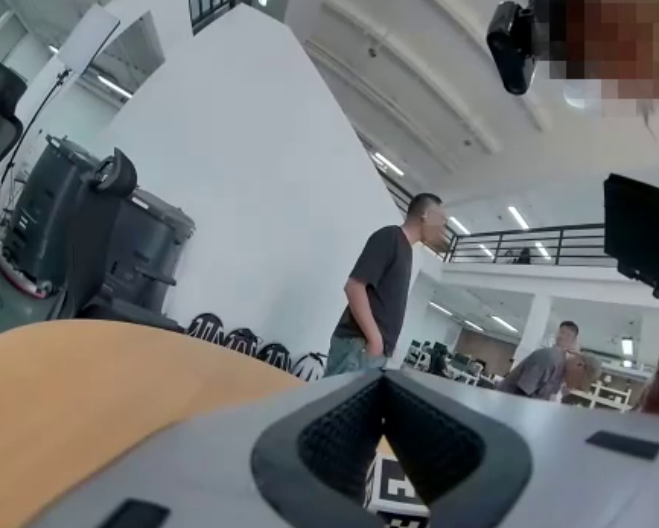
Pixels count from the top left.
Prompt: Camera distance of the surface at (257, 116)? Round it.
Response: Close to 2.4 meters.

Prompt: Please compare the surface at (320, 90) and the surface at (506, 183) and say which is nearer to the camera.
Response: The surface at (320, 90) is closest.

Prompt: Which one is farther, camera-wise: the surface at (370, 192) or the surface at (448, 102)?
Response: The surface at (448, 102) is the more distant one.

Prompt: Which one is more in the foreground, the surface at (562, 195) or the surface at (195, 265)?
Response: That's the surface at (195, 265).

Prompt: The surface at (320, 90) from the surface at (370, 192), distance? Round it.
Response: Around 1.5 meters, point to point.

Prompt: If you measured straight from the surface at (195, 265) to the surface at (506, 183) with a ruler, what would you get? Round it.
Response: Roughly 6.4 meters.

